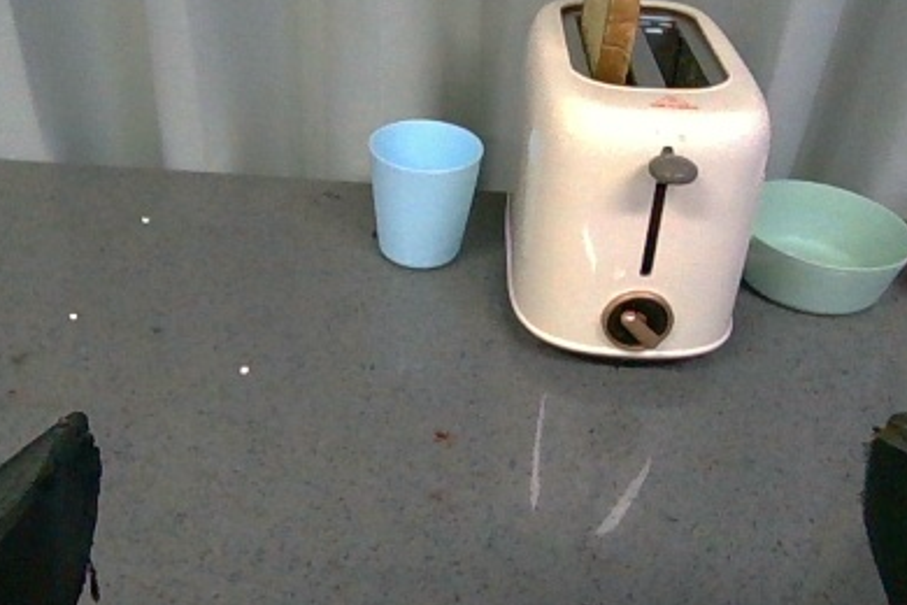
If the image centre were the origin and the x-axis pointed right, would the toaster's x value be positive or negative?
positive
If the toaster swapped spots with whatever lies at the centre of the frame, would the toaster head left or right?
left
